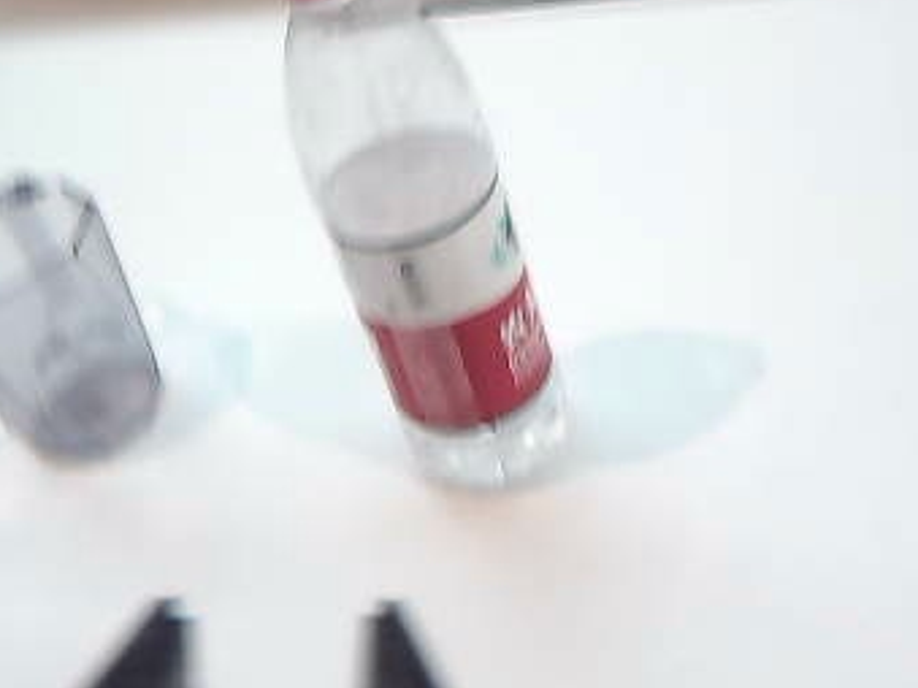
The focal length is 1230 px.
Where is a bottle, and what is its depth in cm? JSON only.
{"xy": [396, 158], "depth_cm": 37.6}
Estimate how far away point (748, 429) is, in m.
0.451
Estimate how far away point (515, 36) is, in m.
0.739
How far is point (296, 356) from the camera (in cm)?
55.2
